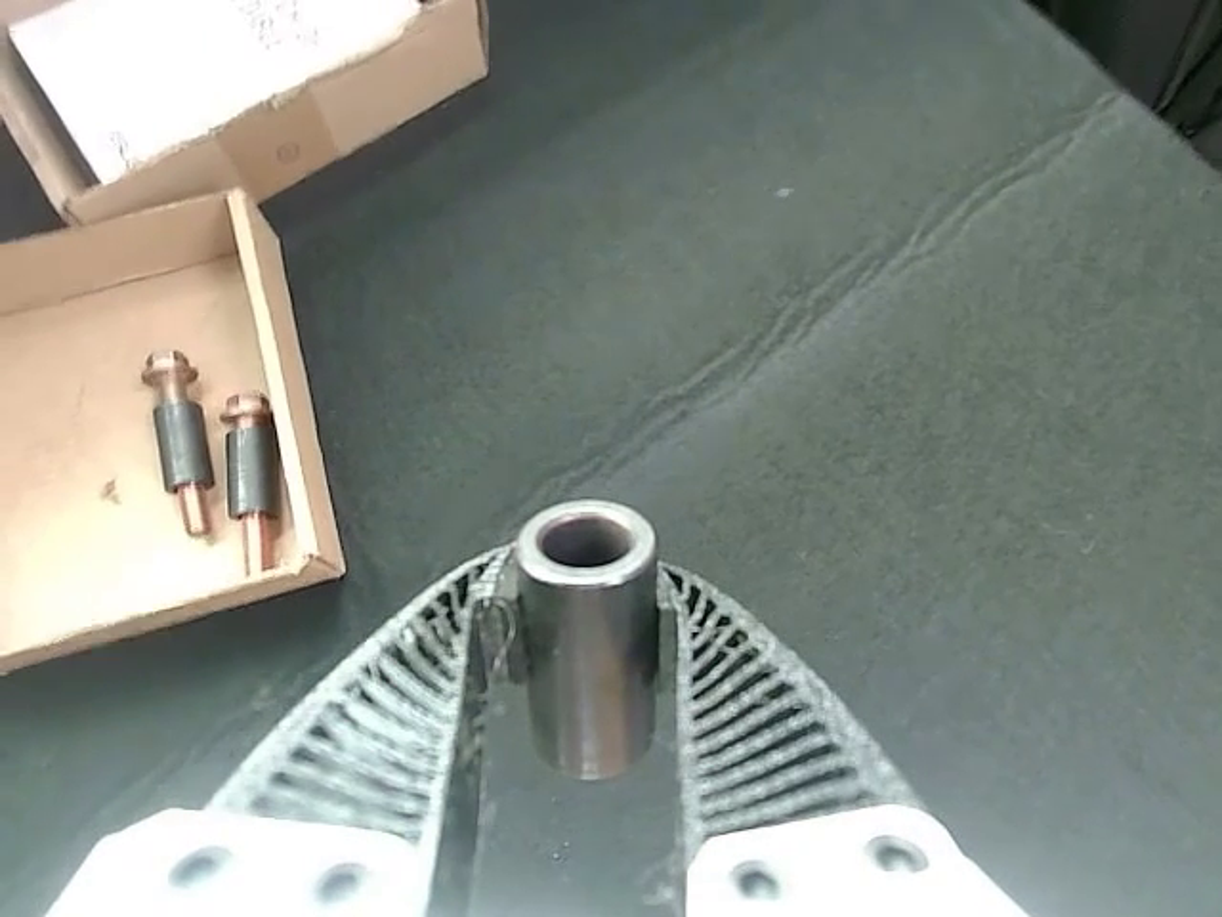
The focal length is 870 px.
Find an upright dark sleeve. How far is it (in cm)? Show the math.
Pixel: (590, 669)
Edge pixels: (510, 639), (659, 639)
Apparent span = 659 - 510 = 149 px
Real span ≈ 2.1 cm
Depth = focal length * real span / apparent span = 870 * 2.1 / 149 = 12.3 cm
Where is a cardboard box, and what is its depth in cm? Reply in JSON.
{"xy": [75, 554], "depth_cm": 33.4}
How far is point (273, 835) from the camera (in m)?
0.076
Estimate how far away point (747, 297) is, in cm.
37.1
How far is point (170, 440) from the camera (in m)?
0.333
